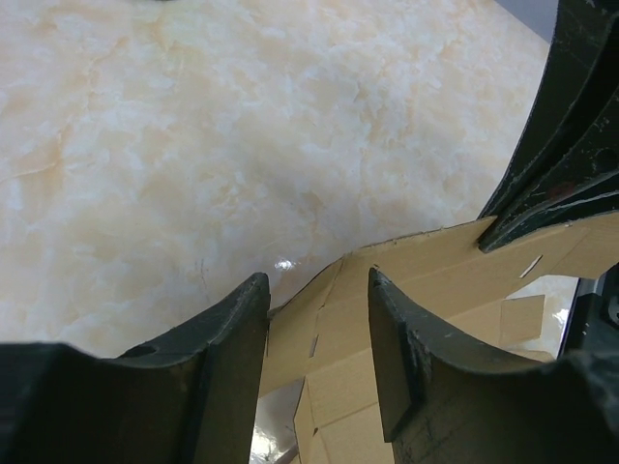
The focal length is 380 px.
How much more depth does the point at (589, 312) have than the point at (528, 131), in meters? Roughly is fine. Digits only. 0.24
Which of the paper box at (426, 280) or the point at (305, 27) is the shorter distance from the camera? paper box at (426, 280)
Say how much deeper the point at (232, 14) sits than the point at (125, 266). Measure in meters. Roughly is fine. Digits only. 0.10
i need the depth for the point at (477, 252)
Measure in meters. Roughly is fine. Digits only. 0.20
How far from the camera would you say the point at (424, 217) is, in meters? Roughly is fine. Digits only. 0.36
